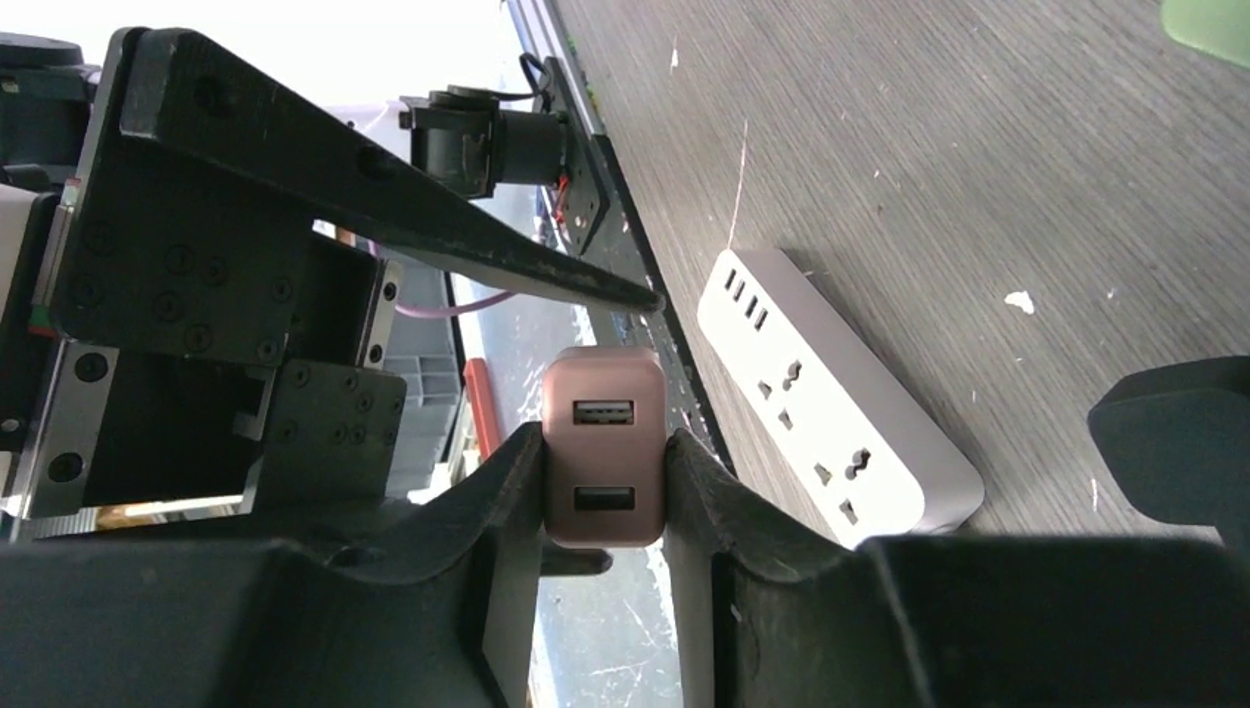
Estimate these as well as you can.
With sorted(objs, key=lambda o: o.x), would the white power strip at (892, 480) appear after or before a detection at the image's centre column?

after

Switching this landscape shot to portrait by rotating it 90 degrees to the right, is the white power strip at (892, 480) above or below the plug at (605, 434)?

below

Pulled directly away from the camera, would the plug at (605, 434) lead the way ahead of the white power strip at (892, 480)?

no

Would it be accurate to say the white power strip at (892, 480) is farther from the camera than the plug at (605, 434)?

yes

